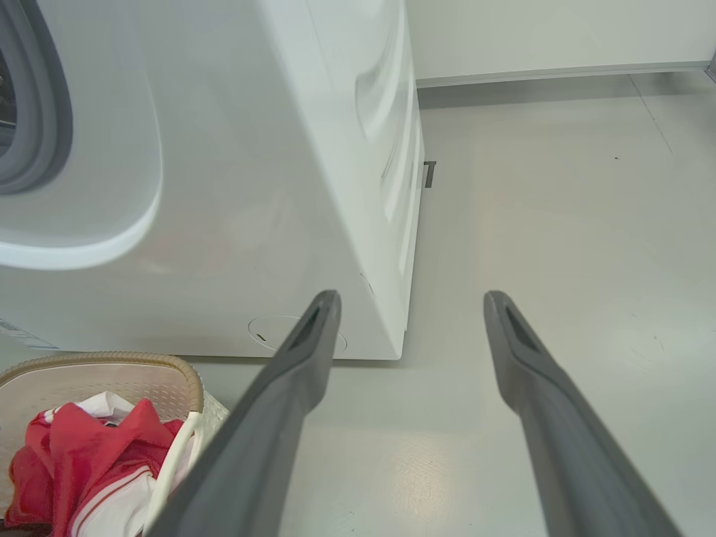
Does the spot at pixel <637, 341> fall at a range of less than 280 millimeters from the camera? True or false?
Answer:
false
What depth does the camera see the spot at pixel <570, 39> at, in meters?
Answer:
roughly 0.623 meters
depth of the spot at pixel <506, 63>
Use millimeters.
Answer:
roughly 680 millimeters
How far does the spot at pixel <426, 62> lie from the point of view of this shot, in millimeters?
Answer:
roughly 711 millimeters
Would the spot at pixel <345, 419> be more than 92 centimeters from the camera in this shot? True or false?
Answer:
false
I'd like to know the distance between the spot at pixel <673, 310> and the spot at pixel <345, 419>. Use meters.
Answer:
roughly 0.418 meters
